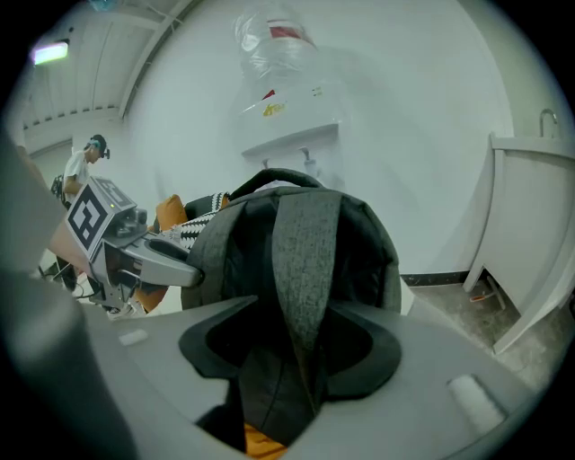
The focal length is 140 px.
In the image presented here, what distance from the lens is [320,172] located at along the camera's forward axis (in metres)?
0.280

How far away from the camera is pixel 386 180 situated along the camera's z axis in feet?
1.510

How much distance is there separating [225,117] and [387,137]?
80.8 cm

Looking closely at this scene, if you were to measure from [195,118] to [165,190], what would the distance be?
3.000 feet

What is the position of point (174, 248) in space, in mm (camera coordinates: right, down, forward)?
(-184, 29, 183)

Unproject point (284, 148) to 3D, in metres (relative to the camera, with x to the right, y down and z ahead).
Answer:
(-0.007, -0.184, 0.278)

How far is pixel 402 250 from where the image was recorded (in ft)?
1.773

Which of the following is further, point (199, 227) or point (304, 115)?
point (199, 227)

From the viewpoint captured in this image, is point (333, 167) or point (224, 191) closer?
point (333, 167)

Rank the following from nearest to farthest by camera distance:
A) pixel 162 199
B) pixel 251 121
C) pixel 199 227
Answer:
pixel 251 121 < pixel 199 227 < pixel 162 199

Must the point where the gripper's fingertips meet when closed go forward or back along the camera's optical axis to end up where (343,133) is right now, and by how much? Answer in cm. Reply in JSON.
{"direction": "forward", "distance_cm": 11.5}

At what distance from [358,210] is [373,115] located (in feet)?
1.851

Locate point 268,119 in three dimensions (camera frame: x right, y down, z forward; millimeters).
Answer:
(-43, -246, 252)

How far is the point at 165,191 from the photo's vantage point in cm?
116.4

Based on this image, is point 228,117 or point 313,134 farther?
point 228,117

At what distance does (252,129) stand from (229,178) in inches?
22.07

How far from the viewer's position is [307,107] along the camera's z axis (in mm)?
214

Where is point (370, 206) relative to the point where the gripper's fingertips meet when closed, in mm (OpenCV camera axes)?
(369, -159, 426)

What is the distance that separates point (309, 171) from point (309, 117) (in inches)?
4.41

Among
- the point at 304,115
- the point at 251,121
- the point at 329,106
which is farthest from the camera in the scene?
the point at 251,121

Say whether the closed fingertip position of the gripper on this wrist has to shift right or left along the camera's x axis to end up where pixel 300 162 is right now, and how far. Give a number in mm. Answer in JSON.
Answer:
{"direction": "right", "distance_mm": 36}

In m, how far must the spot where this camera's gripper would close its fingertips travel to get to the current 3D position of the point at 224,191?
0.877

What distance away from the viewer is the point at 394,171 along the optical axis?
16.99 inches

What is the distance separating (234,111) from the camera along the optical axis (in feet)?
1.845

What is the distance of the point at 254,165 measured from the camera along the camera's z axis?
0.327 meters

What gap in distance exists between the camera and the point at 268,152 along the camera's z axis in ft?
0.965

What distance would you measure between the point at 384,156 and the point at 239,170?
71.5 cm
